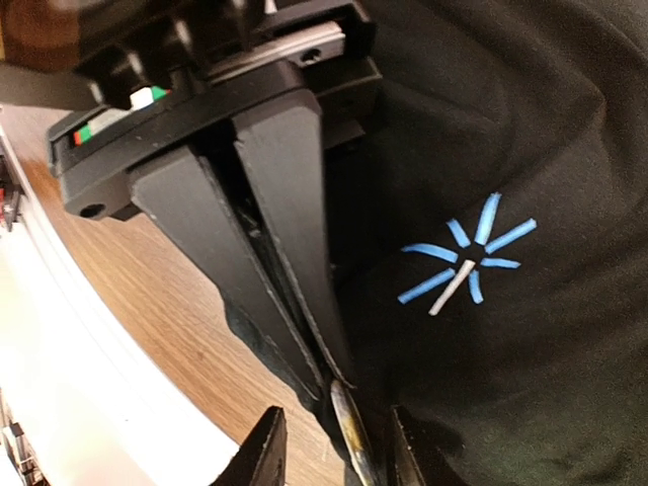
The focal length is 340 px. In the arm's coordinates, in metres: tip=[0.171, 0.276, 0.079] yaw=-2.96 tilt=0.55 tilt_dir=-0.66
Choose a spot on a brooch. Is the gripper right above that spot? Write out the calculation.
Brooch: pixel (349, 435)
Spot straight below the gripper: (385, 359)
Error right in the image ≈ 0.006 m (measured in the arm's xy plane; from this camera angle, the point appears left of the landing spot)
Error up in the image ≈ 0.002 m
Image right, in the arm's axes = (cos(yaw), sin(yaw)) = (cos(-2.96), sin(-2.96)) = (-0.984, -0.181)
Image up, in the arm's axes = (-sin(yaw), cos(yaw)) = (0.181, -0.984)
Move = error right * image right + error up * image up = 0.006 * (-0.984, -0.181) + 0.002 * (0.181, -0.984) = (-0.006, -0.003) m
Goal = tip + move = (0.171, 0.276) + (-0.006, -0.003) = (0.165, 0.273) m
Length of the move = sqrt((-0.006)^2 + (-0.003)^2) = 0.007 m
Lined up (within 0.02 m)? 0.007 < 0.02, so yes
